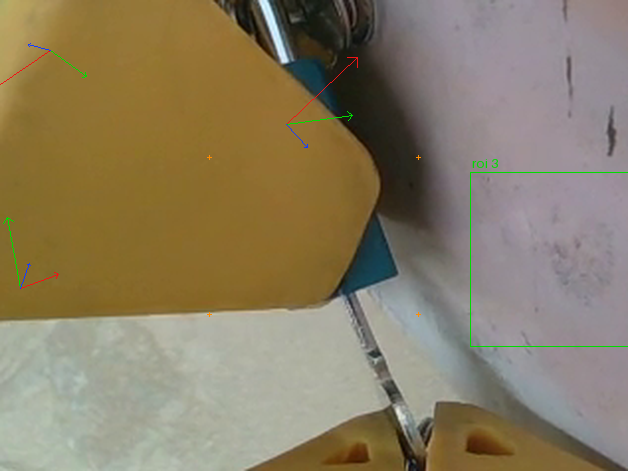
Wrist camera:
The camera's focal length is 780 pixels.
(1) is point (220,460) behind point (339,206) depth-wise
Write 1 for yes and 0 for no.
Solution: 1
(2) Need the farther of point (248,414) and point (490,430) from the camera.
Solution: point (248,414)
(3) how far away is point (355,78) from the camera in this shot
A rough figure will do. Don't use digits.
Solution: eighty-nine millimetres
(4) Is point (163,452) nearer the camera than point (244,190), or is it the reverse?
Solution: point (244,190)
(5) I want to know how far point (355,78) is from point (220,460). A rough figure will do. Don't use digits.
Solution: one hundred seventy-two millimetres
